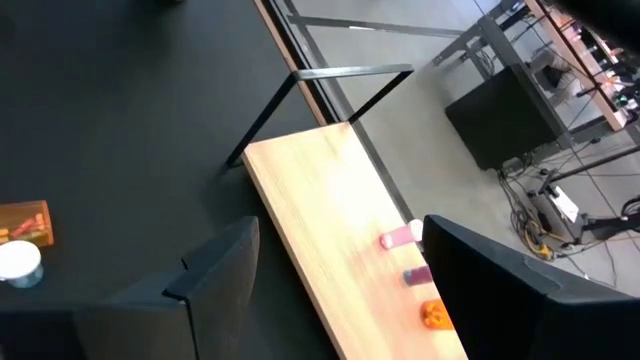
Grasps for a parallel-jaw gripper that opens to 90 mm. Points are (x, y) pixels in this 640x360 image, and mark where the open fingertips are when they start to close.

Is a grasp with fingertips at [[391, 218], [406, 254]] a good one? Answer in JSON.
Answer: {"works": true}

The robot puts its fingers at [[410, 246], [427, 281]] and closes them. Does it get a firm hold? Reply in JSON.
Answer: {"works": false, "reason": "misses"}

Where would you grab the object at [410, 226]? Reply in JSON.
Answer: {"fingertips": [[389, 214], [408, 259]]}

